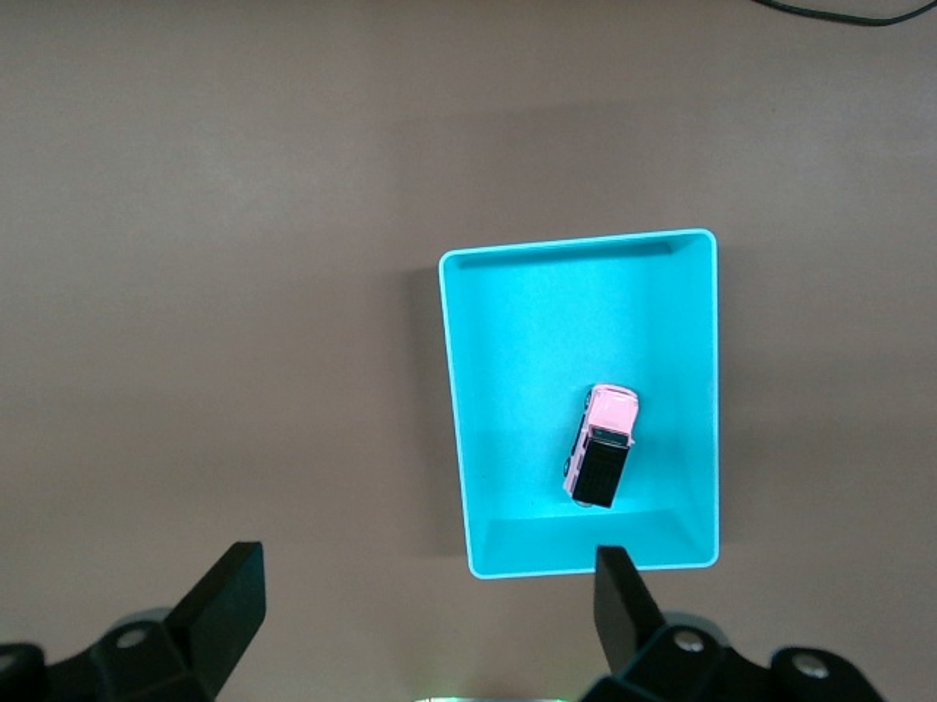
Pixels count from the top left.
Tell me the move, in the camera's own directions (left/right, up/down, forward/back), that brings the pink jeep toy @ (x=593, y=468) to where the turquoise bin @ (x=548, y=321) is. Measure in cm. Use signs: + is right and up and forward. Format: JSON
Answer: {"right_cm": -4.2, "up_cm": 15.1, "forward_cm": 2.8}
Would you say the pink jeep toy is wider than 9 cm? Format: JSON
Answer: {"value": false}
